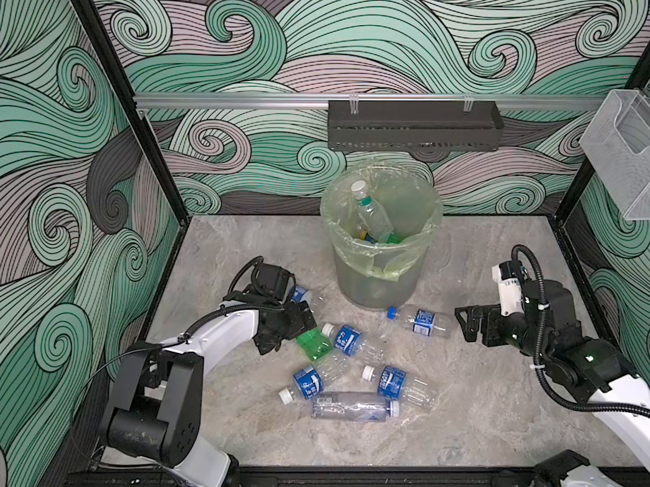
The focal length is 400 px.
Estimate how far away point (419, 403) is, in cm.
82.0
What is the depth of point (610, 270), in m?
1.045
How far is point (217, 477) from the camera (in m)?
0.625
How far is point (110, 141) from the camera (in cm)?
92.0
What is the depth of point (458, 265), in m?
1.118
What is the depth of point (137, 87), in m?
0.955
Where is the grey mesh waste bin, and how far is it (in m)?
(363, 287), 0.965 m
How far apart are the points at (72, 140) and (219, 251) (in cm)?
45.4
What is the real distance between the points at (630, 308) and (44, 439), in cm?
128.5
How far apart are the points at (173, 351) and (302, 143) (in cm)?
73.0
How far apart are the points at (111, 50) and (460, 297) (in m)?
1.008
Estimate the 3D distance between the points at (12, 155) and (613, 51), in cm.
120.5
